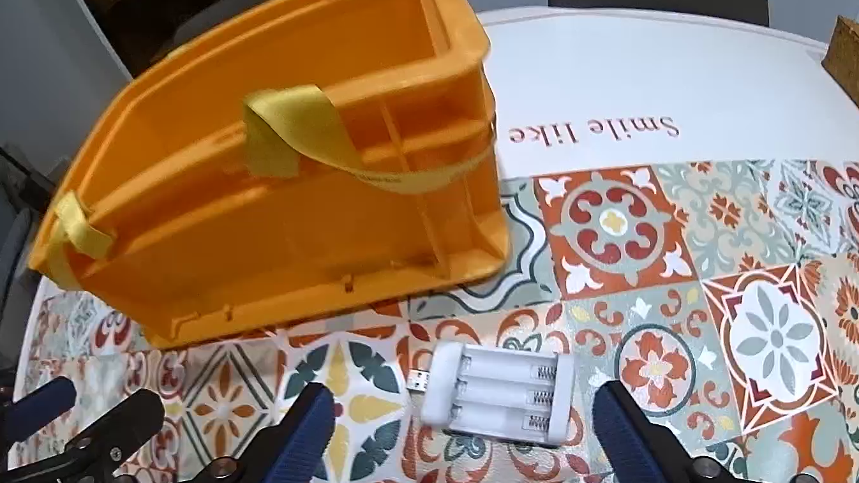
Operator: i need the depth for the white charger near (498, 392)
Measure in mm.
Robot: Roughly 200 millimeters.
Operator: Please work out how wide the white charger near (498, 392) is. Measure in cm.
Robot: I'd say 4.7 centimeters.
